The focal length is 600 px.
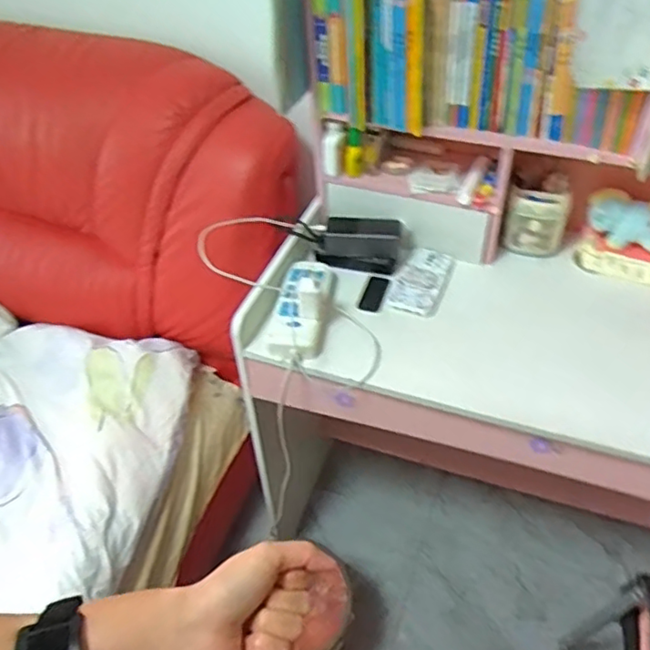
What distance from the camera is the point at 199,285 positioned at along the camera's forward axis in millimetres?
1115

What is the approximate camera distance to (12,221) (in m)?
1.283

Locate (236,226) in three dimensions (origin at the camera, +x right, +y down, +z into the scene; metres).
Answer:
(-0.154, -0.175, 1.062)

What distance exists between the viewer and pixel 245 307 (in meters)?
0.922

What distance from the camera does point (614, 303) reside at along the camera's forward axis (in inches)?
38.98

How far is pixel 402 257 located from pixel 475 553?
79.0 cm

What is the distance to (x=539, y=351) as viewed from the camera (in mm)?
978

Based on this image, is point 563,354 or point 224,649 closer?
point 224,649

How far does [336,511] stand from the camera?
150.8cm

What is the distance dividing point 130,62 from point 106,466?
2.322 ft

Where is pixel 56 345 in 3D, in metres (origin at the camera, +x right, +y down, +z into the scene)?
(-0.535, 0.038, 1.259)

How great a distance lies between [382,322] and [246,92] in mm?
498

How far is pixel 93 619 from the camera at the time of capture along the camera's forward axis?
38.5 cm

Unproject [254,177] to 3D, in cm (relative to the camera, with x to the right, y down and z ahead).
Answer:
(-12.7, -27.1, 109.7)

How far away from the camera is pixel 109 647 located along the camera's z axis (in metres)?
0.373

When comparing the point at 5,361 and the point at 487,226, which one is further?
the point at 5,361

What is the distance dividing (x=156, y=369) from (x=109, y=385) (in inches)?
3.46

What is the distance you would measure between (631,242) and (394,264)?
1.346 ft

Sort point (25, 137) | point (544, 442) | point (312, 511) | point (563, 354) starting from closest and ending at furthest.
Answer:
point (544, 442)
point (563, 354)
point (25, 137)
point (312, 511)

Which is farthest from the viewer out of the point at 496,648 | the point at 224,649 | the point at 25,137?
the point at 496,648

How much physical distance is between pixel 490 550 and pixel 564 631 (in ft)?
0.739

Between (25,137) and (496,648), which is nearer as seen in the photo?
(25,137)

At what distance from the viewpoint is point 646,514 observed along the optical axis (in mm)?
1295
